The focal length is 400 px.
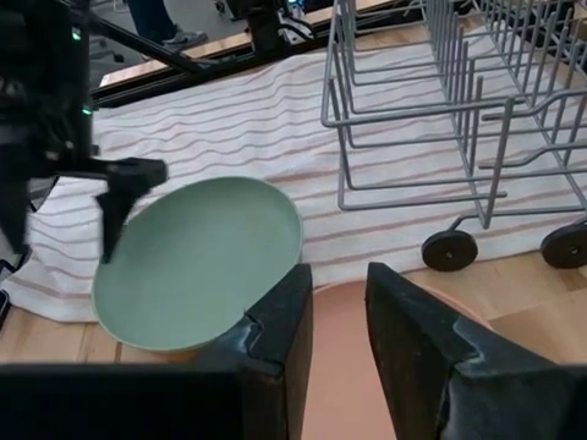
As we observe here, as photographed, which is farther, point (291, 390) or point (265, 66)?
point (265, 66)

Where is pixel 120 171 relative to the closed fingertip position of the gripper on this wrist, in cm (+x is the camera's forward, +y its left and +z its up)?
(21.4, 15.3, 5.8)

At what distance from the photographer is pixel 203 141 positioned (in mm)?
583

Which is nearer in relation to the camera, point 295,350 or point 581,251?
point 295,350

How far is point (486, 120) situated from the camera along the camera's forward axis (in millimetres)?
462

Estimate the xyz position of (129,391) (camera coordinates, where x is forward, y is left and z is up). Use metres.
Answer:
(0.036, 0.015, -0.015)

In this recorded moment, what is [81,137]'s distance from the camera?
32.4 centimetres

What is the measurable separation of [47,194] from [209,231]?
308mm

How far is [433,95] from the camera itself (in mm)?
529

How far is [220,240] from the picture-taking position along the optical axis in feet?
1.369

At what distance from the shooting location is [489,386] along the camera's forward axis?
0.159 feet

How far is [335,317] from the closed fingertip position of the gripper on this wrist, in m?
0.242

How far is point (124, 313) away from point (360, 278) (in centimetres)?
22.1

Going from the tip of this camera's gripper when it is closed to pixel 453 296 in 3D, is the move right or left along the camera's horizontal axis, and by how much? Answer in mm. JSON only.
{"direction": "right", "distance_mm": 120}

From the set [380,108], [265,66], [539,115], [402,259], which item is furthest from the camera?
[265,66]

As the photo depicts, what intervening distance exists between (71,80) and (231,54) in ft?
1.630

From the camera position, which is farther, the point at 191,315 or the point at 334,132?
the point at 334,132

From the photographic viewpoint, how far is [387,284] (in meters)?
0.091

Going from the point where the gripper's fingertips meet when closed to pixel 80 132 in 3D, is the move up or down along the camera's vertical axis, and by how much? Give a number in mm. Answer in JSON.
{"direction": "up", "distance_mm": 89}

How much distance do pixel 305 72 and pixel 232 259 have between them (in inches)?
14.83

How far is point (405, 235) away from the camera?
380 mm

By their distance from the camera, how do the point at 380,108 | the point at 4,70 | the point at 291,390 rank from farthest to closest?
the point at 380,108 > the point at 4,70 > the point at 291,390

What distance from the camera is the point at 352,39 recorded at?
669mm

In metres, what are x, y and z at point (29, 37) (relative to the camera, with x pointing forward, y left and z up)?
(0.279, 0.182, 0.127)

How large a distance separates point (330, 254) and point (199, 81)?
503mm

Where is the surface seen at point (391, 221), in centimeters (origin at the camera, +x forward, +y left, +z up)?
(39.5, -9.9, -0.2)

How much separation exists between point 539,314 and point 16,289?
51.6 cm
